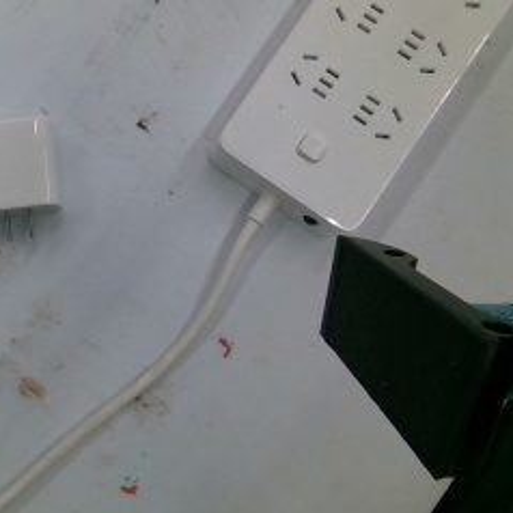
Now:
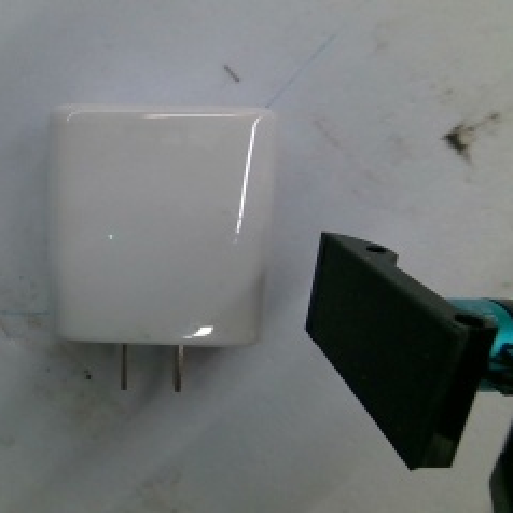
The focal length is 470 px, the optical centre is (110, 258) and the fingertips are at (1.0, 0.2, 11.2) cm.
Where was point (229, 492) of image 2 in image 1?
[75, 302]
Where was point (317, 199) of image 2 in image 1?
[89, 156]
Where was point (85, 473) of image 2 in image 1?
[3, 303]
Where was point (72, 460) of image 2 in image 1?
out of view
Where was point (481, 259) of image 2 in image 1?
[165, 171]
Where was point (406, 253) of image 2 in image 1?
[132, 173]
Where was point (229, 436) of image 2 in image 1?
[70, 272]
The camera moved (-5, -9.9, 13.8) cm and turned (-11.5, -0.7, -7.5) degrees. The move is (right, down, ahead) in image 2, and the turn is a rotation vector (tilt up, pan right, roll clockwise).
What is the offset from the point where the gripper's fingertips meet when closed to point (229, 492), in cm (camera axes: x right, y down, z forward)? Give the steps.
Same point in image 1: (75, 302)
Lens distortion: small
Corrected for the turn = (75, 302) rotated by (11.5, 0.7, 7.5) degrees = (81, 203)
Disparity in y = 203 − 492 = -289 px
Pixels from centre = 203 − 258 = -55 px
Depth = (focal length × move down − pixels from centre × move ahead) ÷ disparity = (470 × (-9.9) − (-55) × 13.8) ÷ (-289) = (-4653 − (-759)) ÷ (-289) = -3894 ÷ (-289) = 13.5 cm
Right of the camera = (x − centre x) × depth ÷ focal length = (229 − 110) × 13.5 ÷ 470 = 3.4 cm
Down from the camera = (y − centre y) × depth ÷ focal length = (492 − 258) × 13.5 ÷ 470 = 6.7 cm
From the fingertips = (right, down, depth) − fingertips = (3.4, 6.7, 13.5) − (1.0, 0.2, 11.2) = (2.4, 6.5, 2.3) cm
Between the fingers? no
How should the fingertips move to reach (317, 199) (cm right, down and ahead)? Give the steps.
Same point in image 1: (89, 156)
Lens distortion: small
Corrected for the turn = (89, 156) rotated by (11.5, 0.7, 7.5) degrees = (114, 50)
Disparity in x = 114 − 317 = -203 px
Pixels from centre = 114 − 110 = 4 px
Depth = (focal length × move right − pixels from centre × move ahead) ÷ disparity = (470 × (-5) − 4 × 13.8) ÷ (-203) = (-2350 − 55.2) ÷ (-203) = -2405.2 ÷ (-203) = 11.8 cm
Right of the camera = (x − centre x) × depth ÷ focal length = (317 − 110) × 11.8 ÷ 470 = 5.2 cm
Down from the camera = (y − centre y) × depth ÷ focal length = (199 − 258) × 11.8 ÷ 470 = -1.5 cm
From the fingertips = (right, down, depth) − fingertips = (5.2, -1.5, 11.8) − (1.0, 0.2, 11.2) = (4.2, -1.7, 0.6) cm
Between the fingers? maybe
